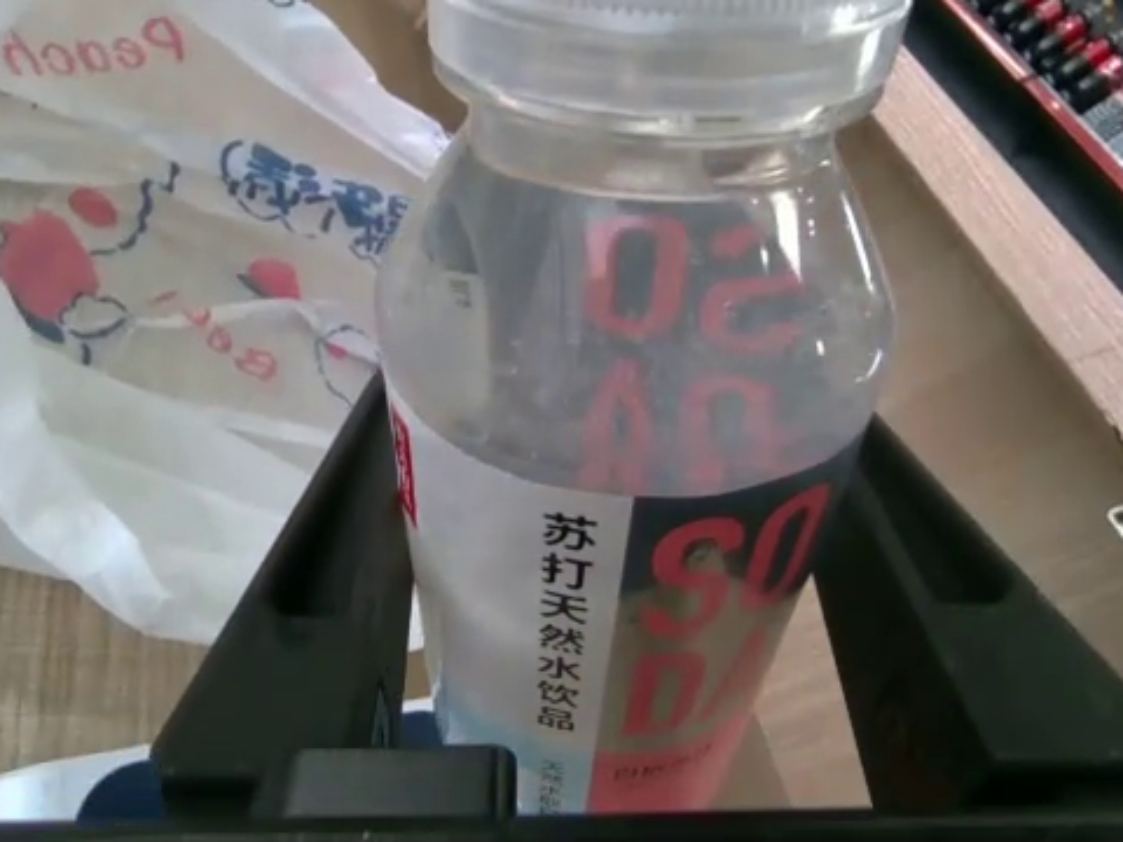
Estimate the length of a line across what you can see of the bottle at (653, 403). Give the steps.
Real size ≈ 5.3 cm
Edges: (386, 389), (869, 415)
Size in the image = √((869 - 386)² + (415 - 389)²) = 484 px
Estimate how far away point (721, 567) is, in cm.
8.4
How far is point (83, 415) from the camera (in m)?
0.243
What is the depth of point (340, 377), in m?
0.342
